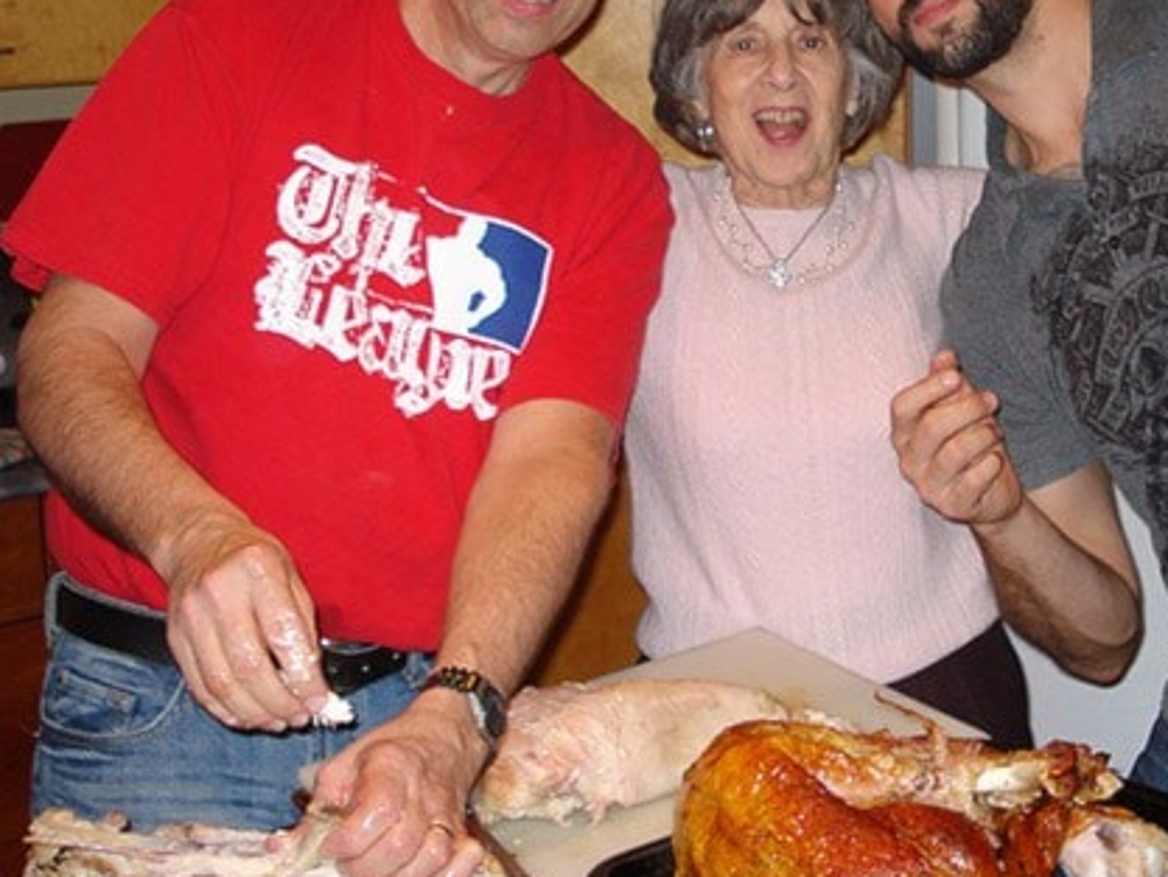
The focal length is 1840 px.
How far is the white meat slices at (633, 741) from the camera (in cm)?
157.9
